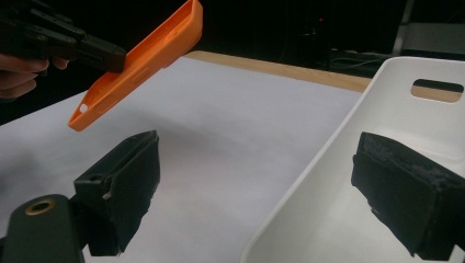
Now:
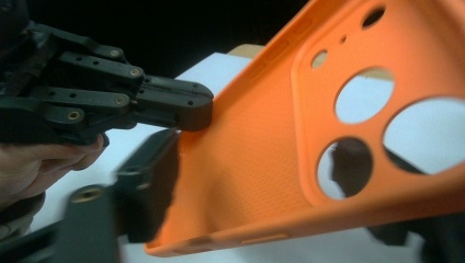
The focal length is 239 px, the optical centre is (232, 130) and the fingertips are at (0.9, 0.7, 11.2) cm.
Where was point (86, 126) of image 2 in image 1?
[46, 47]
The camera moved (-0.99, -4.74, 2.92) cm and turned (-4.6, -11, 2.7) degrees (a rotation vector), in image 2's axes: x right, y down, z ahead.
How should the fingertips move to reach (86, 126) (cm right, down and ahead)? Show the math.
Match in image 1: (46, 47)
Lens distortion: small
With the camera's turn undone = (46, 47) rotated by (4.6, 11, -2.7) degrees = (103, 43)
Disparity in y = 43 − 126 = -83 px
Pixels from centre = 43 − 130 = -87 px
Depth = (focal length × move down − pixels from centre × move ahead) / disparity = (239 × (-4.74) − (-87) × 2.92) / (-83) = (-1132.86 − (-254.04)) / (-83) = -878.82 / (-83) = 10.6 cm
Right of the camera = (x − centre x) × depth / focal length = (86 − 232) × 10.6 / 239 = -6.5 cm
Down from the camera = (y − centre y) × depth / focal length = (126 − 130) × 10.6 / 239 = -0.2 cm
From the fingertips = (right, down, depth) − fingertips = (-6.5, -0.2, 10.6) − (0.9, 0.7, 11.2) = (-7.4, -0.9, -0.6) cm
Between the fingers? no
